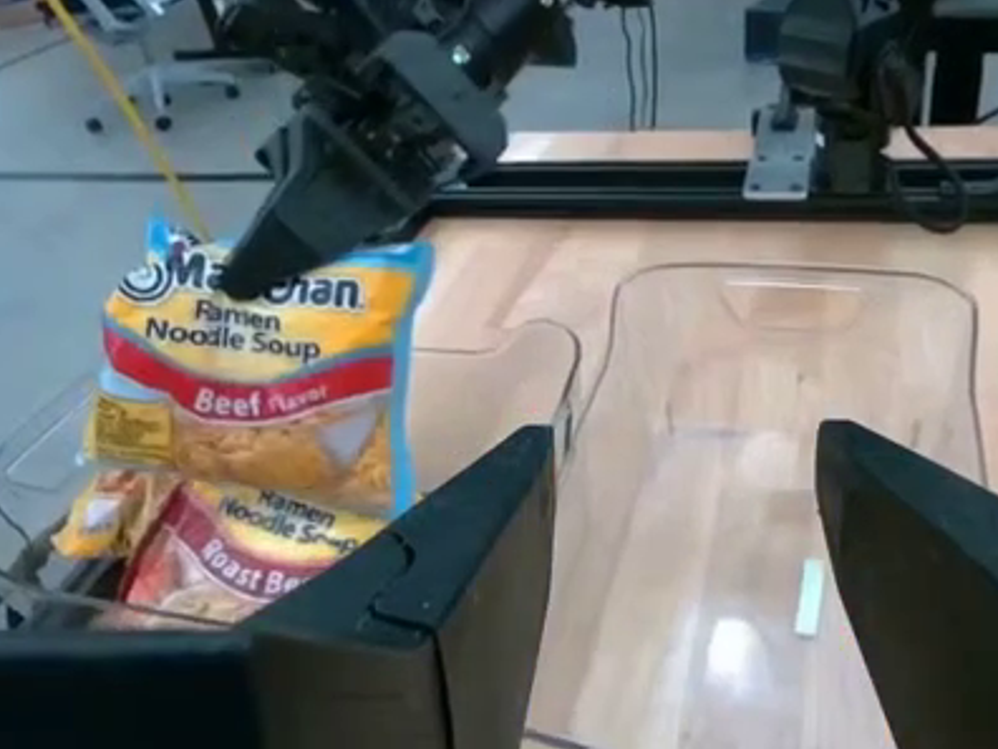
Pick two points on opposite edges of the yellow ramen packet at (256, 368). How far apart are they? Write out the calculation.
Real span ~ 12.3 cm
Endpoints: (108, 357), (407, 380)
Span in pixels = sqrt((407 - 108)**2 + (380 - 357)**2) = 300 px
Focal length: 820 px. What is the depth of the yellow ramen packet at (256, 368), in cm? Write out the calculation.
Depth = focal length * real span / span in pixels = 820 * 12.3 / 300 = 33.6 cm
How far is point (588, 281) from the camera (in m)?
0.626
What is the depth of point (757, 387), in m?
0.503
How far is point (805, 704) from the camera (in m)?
0.337
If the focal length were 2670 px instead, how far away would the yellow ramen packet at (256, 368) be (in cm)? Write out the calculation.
Depth = focal length * real span / span in pixels = 2670 * 12.3 / 300 = 109.5 cm
